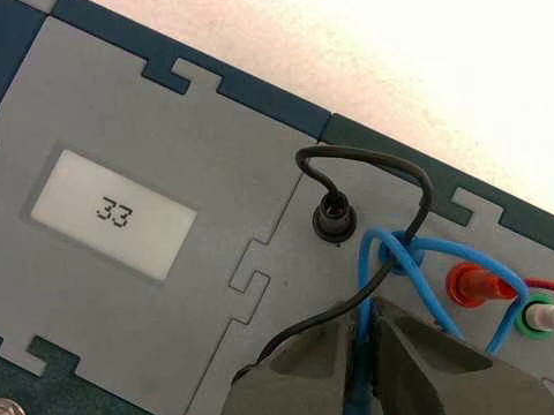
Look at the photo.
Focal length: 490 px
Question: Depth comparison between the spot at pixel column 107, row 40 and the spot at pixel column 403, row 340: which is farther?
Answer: spot at pixel column 107, row 40

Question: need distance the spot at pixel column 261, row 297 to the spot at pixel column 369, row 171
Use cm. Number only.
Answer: 5.3

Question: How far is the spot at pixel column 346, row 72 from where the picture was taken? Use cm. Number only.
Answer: 25.4

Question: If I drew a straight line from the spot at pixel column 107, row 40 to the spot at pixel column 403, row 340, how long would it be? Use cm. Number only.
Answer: 13.7

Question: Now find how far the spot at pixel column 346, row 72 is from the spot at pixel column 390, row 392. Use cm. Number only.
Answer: 18.3

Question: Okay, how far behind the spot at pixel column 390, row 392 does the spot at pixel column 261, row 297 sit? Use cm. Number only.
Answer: 4.5

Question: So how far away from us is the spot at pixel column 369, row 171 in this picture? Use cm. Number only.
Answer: 15.6

